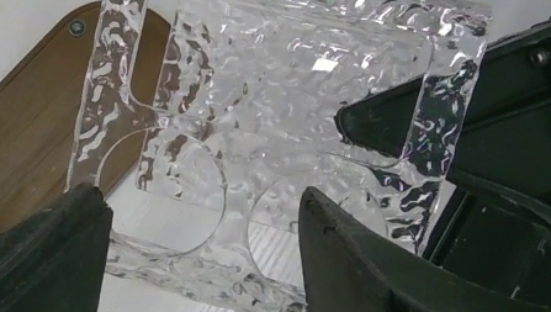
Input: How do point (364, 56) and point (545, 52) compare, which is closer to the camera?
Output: point (364, 56)
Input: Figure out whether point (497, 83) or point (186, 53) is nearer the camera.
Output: point (186, 53)
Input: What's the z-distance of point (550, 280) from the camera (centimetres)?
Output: 44.5 cm
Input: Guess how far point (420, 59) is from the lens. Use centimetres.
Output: 14.4 cm
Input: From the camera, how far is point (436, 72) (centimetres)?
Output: 14.4 cm
